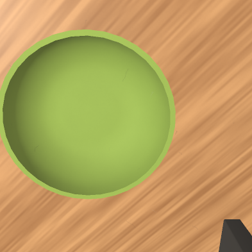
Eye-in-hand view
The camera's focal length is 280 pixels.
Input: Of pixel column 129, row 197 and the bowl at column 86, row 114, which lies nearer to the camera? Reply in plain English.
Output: Of pixel column 129, row 197 and the bowl at column 86, row 114, nearest the camera position is the bowl at column 86, row 114.
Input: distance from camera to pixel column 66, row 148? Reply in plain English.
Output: Looking through the camera, pixel column 66, row 148 is about 19.2 cm away.
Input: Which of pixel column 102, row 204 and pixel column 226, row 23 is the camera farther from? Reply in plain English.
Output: Of pixel column 102, row 204 and pixel column 226, row 23, the camera is farther from pixel column 102, row 204.
